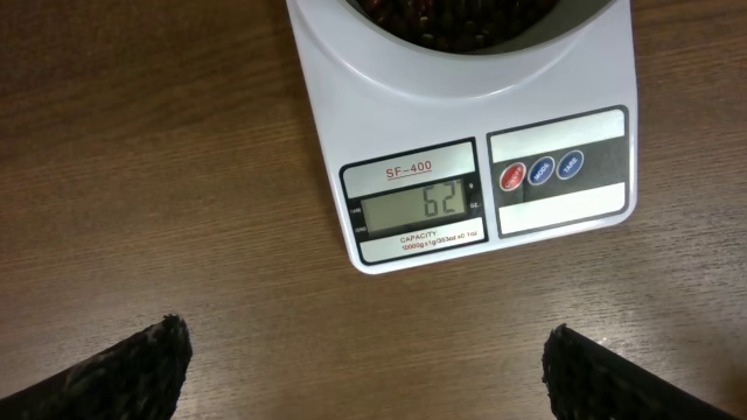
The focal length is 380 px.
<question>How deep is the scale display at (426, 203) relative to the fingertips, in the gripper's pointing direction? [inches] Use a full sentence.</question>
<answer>The approach-axis offset between the TCP and the scale display at (426, 203) is 4.1 in.</answer>
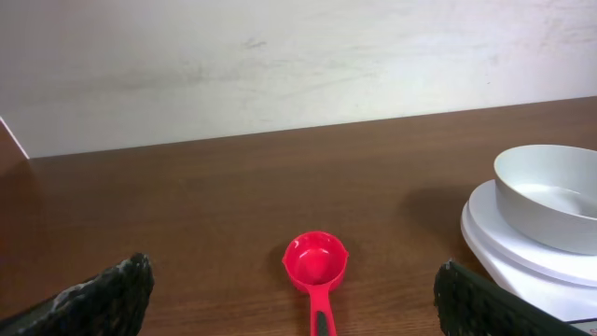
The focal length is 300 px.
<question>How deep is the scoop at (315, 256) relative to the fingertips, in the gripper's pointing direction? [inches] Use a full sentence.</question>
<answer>The approach-axis offset between the TCP and the scoop at (315, 256) is 6.5 in.</answer>
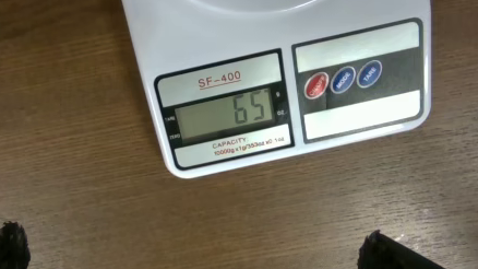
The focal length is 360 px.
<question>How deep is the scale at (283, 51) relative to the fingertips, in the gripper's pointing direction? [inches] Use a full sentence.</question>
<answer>The approach-axis offset between the TCP and the scale at (283, 51) is 4.4 in.</answer>
